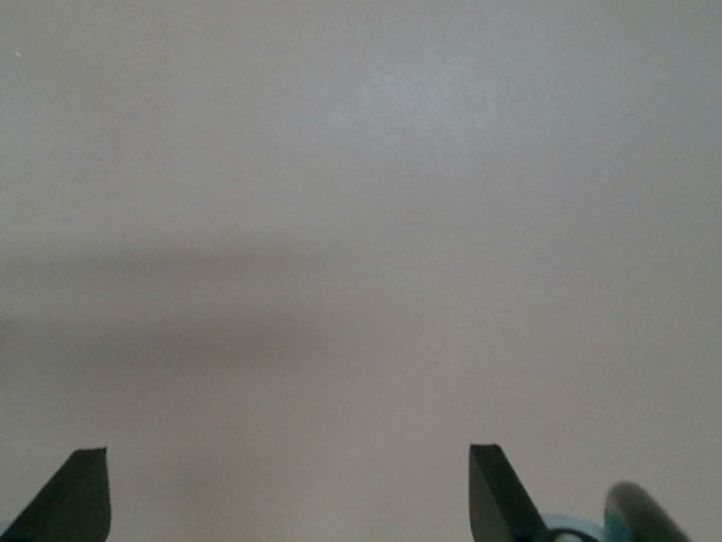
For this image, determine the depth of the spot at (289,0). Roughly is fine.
59cm.
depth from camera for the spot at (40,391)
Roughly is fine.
65cm.
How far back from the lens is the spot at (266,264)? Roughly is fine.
63cm.
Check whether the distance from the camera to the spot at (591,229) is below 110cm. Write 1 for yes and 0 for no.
1
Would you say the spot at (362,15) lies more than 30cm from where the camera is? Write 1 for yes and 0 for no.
1
